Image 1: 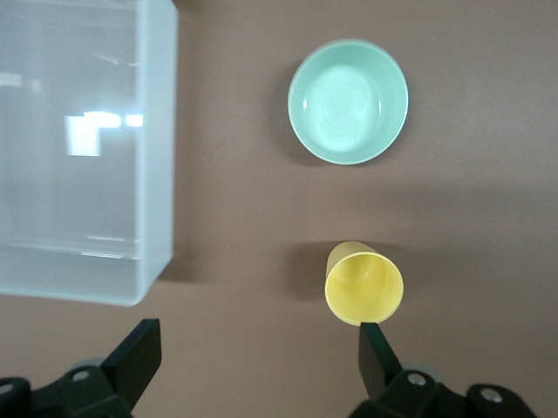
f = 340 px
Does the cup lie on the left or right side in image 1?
right
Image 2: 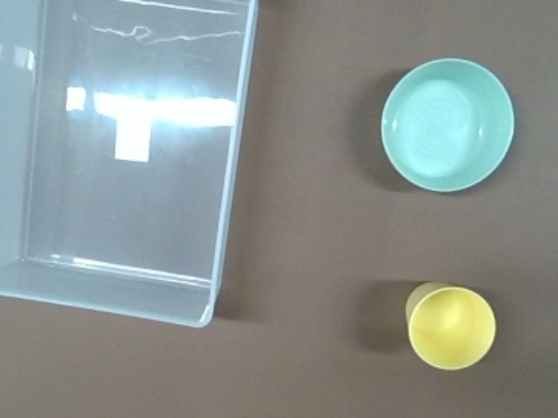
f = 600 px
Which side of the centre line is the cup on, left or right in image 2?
right
